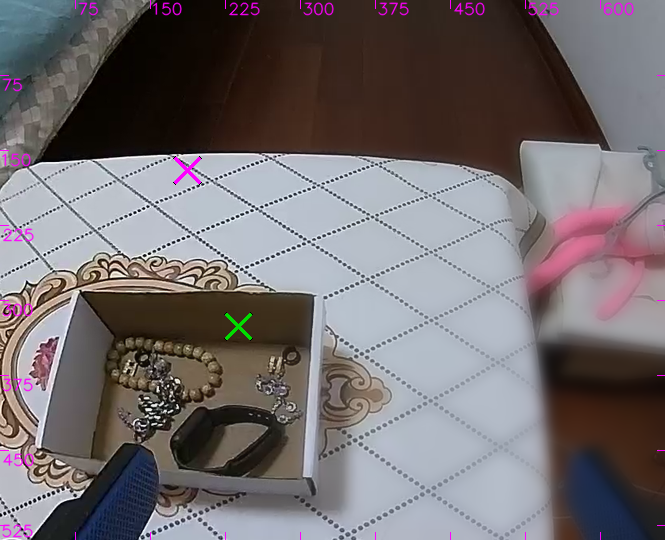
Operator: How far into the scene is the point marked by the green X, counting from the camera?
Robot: It's roughly 344 mm from the lens.
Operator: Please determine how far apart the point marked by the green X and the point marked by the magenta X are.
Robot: It's about 208 mm.
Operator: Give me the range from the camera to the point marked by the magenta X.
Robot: Close to 475 mm.
